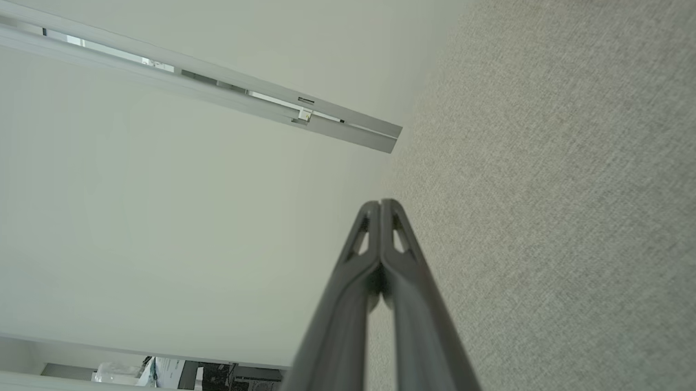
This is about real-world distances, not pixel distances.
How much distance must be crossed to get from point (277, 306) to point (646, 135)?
1151 mm

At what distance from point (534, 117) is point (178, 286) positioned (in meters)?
1.120

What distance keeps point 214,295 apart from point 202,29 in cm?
79.1

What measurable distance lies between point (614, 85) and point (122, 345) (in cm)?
148.9

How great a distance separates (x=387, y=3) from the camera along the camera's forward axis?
0.647m

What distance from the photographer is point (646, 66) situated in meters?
0.143

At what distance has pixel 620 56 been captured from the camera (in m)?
0.157

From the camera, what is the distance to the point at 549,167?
184 millimetres

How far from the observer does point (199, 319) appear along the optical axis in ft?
3.822

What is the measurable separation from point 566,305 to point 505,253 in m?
0.048

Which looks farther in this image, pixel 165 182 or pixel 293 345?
pixel 293 345

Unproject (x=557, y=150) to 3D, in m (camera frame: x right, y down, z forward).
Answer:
(0.117, -0.025, 0.182)

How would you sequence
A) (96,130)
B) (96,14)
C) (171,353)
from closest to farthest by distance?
(96,14) → (96,130) → (171,353)

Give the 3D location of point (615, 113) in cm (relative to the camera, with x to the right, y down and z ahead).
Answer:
(13.0, -4.0, 15.4)

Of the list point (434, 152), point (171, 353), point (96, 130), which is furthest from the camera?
point (171, 353)

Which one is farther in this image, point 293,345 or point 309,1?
point 293,345

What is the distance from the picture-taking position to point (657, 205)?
13.0cm

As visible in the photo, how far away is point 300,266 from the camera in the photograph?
1054mm

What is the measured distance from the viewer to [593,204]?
156 millimetres

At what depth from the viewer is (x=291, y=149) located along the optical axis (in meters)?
0.827

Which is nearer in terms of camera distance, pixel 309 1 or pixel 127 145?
pixel 309 1

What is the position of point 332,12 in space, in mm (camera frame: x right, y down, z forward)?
(-30, -359, 652)

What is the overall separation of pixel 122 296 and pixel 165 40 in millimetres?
809
